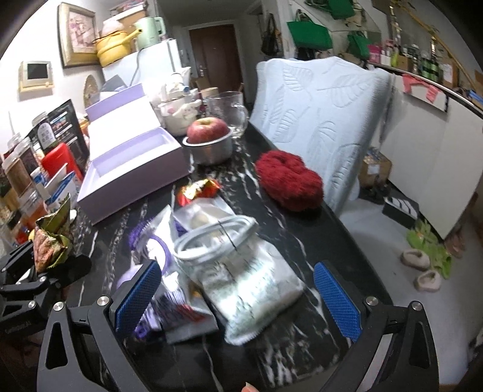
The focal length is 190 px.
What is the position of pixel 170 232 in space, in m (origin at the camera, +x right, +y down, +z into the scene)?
(-0.063, 0.025, 0.166)

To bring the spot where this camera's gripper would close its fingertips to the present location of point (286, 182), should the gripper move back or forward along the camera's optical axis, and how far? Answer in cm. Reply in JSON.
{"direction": "forward", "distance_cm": 8.2}

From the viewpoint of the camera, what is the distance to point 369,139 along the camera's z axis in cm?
25.8

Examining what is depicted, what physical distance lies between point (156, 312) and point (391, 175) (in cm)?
171.8

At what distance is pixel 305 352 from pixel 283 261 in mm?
86

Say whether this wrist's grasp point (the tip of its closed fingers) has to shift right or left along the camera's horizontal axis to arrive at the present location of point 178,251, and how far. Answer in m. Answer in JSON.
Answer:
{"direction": "left", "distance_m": 0.046}

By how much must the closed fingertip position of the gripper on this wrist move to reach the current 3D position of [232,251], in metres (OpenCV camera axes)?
(-0.005, -0.003, 0.006)

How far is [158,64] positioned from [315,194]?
118.2 cm

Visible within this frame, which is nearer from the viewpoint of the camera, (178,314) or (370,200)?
(178,314)

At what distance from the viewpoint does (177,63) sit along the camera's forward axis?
2.779ft

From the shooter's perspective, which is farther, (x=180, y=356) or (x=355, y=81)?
(x=355, y=81)

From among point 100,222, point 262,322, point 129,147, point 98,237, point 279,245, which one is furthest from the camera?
point 129,147

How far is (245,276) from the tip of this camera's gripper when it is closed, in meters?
0.020

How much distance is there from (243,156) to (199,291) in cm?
27.5

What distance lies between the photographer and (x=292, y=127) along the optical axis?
44.8 cm

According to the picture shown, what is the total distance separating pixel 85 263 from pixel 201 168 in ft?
0.879

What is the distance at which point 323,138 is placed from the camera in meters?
0.352

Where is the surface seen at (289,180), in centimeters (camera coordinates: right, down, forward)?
(6.1, -2.9, 21.1)

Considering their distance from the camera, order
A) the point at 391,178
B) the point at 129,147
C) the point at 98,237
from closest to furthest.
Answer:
the point at 98,237 → the point at 129,147 → the point at 391,178

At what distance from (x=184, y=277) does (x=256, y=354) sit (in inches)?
3.58

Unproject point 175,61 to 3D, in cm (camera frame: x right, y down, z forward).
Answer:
(-37.5, -87.4, 83.4)

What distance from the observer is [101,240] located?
24.0 centimetres

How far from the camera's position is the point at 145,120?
44.9cm

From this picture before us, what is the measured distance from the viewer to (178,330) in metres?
0.126

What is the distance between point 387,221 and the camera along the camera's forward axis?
99.0cm

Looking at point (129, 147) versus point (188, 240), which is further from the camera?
point (129, 147)

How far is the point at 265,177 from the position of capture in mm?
233
